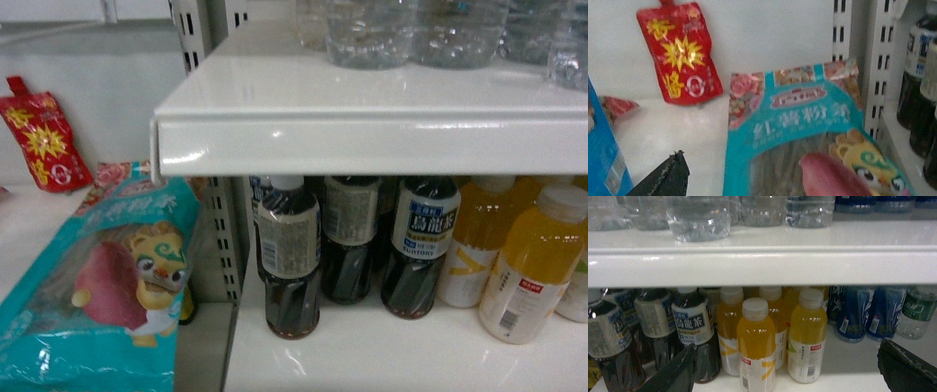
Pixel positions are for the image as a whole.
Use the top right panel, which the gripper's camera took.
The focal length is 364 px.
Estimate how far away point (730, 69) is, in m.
0.57
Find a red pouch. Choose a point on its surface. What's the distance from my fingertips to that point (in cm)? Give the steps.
Where the fingertips would meet: pixel (832, 171), depth ~ 10.0 cm
Red pouch: pixel (681, 48), depth ~ 52.8 cm
Ahead = object depth - fingertip depth = 52.8 - 10.0 = 42.8 cm
Right of the fingertips ~ -18.3 cm
Down from the fingertips ~ -8.3 cm
Total distance = sqrt(ahead**2 + right**2 + down**2) = sqrt(42.8**2 + (-18.3)**2 + (-8.3)**2) = 47.3 cm
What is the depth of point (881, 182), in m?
0.36
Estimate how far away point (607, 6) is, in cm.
50.2
